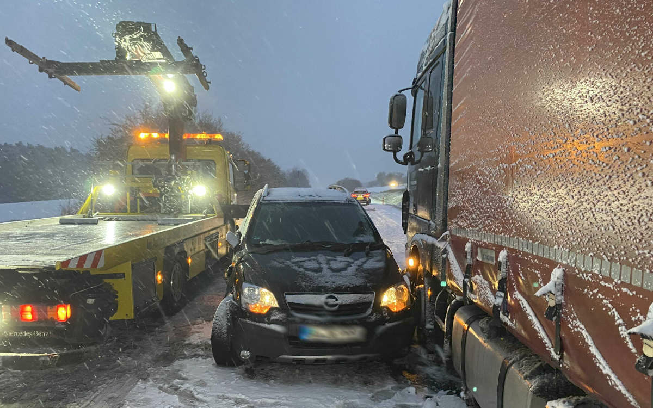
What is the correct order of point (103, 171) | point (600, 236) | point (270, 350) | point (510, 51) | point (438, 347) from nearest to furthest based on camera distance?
point (600, 236) → point (510, 51) → point (270, 350) → point (438, 347) → point (103, 171)

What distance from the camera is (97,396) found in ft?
11.7

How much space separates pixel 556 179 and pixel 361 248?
125 inches

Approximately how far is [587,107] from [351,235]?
3860mm

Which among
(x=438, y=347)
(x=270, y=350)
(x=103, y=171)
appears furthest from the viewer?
(x=103, y=171)

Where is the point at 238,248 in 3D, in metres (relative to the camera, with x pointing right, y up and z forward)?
(-1.06, -0.54, 5.09)

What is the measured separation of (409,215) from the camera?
229 inches

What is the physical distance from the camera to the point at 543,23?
192cm

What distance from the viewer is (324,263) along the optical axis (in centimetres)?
442

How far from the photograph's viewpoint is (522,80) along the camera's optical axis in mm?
2143

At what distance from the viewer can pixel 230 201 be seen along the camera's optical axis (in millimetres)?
10047

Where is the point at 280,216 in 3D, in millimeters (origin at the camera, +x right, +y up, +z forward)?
(-593, -158, 5469)

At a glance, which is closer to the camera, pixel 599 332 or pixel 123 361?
pixel 599 332

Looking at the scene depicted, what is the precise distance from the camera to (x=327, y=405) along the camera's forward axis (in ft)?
11.5

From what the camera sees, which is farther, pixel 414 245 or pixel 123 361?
pixel 414 245

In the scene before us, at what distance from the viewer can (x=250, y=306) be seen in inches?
157

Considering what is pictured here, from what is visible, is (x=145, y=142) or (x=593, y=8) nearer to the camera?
(x=593, y=8)

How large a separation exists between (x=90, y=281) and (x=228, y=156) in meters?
6.49

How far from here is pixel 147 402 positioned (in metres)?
3.46

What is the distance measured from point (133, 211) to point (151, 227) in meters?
2.10

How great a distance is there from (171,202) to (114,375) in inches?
200

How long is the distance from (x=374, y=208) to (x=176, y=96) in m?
29.3

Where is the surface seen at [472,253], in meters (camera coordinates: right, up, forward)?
(0.99, -0.34, 2.88)
